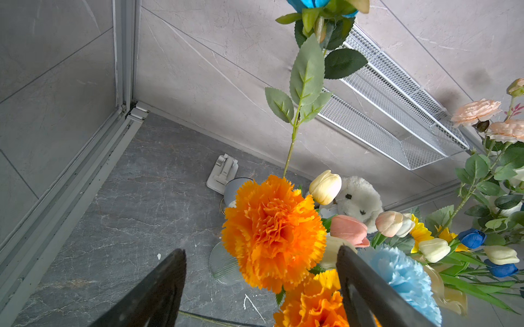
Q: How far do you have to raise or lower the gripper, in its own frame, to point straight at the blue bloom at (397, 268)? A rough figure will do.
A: 34 mm down relative to the gripper axis.
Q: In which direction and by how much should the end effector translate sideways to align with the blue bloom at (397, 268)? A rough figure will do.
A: About 94 mm to the right.
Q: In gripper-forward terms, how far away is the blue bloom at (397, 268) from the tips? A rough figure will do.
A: About 18 mm, forward only.
